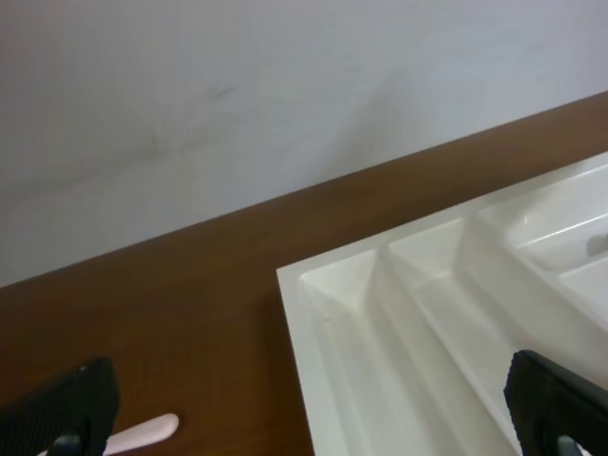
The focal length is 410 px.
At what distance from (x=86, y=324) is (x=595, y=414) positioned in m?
0.51

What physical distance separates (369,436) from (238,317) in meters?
0.18

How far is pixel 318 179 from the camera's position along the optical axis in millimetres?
616

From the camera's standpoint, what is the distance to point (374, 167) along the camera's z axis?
61.1 cm

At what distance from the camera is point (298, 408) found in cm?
29.5

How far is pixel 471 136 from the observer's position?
1.991ft

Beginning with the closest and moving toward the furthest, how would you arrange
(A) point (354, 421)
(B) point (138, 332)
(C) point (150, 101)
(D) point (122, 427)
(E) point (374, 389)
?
(A) point (354, 421)
(E) point (374, 389)
(D) point (122, 427)
(B) point (138, 332)
(C) point (150, 101)

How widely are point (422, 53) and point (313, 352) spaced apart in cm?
45.5

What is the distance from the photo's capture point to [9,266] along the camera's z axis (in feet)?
2.03

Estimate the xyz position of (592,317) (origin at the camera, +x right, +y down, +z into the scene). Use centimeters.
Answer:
(17.1, 5.3, 23.6)

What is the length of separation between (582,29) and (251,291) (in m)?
0.58

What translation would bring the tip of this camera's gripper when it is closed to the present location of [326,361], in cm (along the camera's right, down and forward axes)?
(1.3, 5.5, 17.7)

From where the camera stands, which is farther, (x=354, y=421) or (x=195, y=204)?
(x=195, y=204)

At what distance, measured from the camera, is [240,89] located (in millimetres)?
549

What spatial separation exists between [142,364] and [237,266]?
5.82 inches

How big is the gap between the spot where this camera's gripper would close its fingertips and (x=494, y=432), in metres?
0.19

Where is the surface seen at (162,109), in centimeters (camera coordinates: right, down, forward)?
(-18.7, -15.7, 55.0)

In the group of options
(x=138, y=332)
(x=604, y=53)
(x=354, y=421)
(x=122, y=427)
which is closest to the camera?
(x=354, y=421)

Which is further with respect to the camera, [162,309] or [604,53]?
[604,53]

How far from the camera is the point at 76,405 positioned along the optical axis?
0.08m

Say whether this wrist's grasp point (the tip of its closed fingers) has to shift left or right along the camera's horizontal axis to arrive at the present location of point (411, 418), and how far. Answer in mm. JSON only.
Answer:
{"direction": "right", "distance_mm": 69}

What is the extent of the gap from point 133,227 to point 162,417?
1.192 ft

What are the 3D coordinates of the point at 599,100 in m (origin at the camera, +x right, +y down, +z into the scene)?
(0.433, -0.186, 0.584)

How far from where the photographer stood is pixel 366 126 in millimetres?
589

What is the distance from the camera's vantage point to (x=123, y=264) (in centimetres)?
58.2

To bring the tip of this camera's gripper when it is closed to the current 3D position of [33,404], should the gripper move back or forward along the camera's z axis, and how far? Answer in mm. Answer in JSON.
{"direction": "back", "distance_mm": 25}

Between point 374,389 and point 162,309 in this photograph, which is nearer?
point 374,389
